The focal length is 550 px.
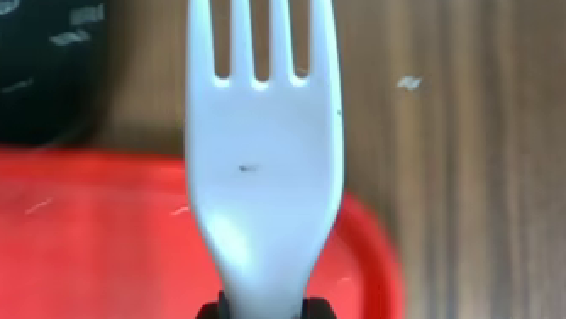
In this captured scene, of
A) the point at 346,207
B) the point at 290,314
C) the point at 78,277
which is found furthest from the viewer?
the point at 78,277

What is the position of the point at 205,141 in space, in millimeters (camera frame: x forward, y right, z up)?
(92, -13, 3)

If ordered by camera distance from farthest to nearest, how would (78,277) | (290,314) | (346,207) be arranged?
(78,277) > (346,207) > (290,314)

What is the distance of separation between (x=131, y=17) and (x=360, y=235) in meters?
0.121

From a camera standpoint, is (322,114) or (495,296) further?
(495,296)

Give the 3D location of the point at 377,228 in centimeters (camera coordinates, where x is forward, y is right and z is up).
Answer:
(19.9, 3.4, -2.4)

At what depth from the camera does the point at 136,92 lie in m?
0.215

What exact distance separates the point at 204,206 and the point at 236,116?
0.63 inches

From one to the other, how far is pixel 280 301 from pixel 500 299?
0.150 meters

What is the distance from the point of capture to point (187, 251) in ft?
0.709

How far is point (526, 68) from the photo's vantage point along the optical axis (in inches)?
8.09

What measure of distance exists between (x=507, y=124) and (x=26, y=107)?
0.616 feet

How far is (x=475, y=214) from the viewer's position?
21.0cm

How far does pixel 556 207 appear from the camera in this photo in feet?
0.681

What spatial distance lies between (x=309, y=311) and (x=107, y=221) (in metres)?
0.151

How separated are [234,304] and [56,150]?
0.503 ft

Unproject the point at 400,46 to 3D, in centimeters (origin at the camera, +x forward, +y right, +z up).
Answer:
(20.8, 4.5, 4.3)

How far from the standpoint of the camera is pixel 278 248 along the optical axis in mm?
92

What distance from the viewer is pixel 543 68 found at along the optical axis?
8.07 inches

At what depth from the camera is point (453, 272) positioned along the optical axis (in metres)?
0.212

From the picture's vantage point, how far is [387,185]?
0.696 feet

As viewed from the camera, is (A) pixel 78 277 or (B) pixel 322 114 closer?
(B) pixel 322 114
